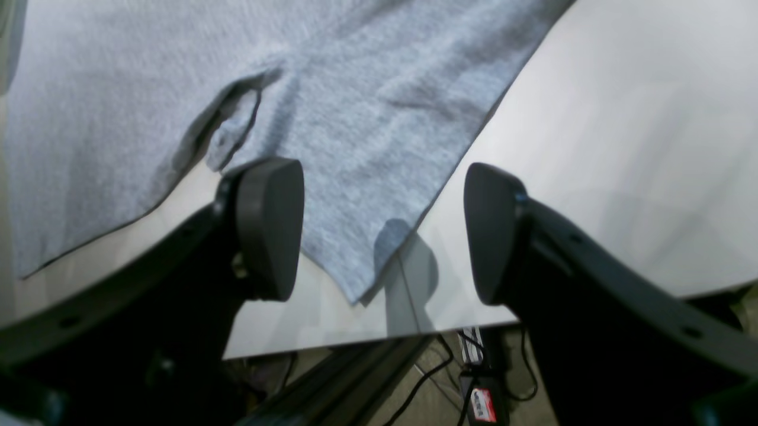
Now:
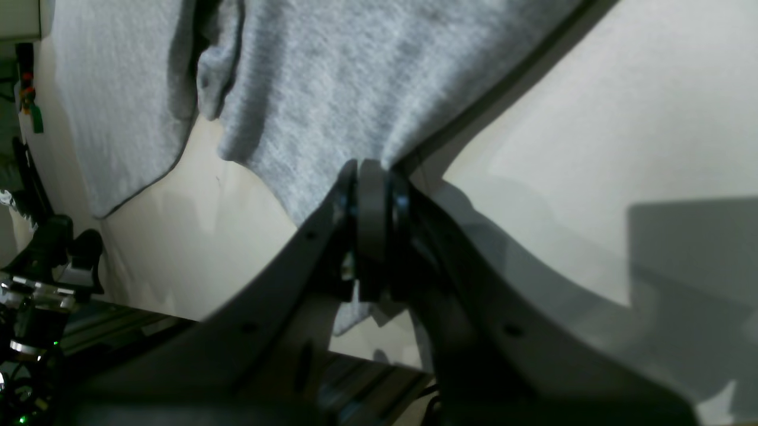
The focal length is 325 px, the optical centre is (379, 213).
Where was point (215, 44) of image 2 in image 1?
[230, 117]
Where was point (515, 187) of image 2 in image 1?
[445, 198]
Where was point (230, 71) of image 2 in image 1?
[242, 135]
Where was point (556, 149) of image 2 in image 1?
[464, 176]
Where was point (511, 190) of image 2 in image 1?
[443, 200]
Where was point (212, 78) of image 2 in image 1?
[228, 139]
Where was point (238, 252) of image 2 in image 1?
hidden
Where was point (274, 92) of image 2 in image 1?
[281, 148]
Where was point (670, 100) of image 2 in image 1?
[509, 151]
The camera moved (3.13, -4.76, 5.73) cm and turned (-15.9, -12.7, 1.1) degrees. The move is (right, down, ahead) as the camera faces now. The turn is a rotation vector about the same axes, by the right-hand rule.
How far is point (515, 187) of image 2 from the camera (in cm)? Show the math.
In image 1: (445, 198)
Lens distortion: small
Corrected for the turn = (445, 198) rotated by (15.9, 12.7, -1.1) degrees = (530, 96)
Disparity in y = 96 - 187 = -91 px
Pixels from centre = 96 - 213 = -117 px
Depth = (focal length * move down - pixels from centre * move ahead) / disparity = (325 * (-4.76) - (-117) * 5.73) / (-91) = (-1547 - (-670.41)) / (-91) = -876.59 / (-91) = 9.6 cm
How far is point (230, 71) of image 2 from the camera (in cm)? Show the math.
In image 1: (242, 135)
Lens distortion: small
Corrected for the turn = (242, 135) rotated by (15.9, 12.7, -1.1) degrees = (309, 41)
Disparity in x = 309 - 230 = 79 px
Pixels from centre = 309 - 379 = -70 px
Depth = (focal length * move right - pixels from centre * move ahead) / disparity = (325 * 3.13 - (-70) * 5.73) / 79 = (1017.25 - (-401.1)) / 79 = 1418.35 / 79 = 18.0 cm
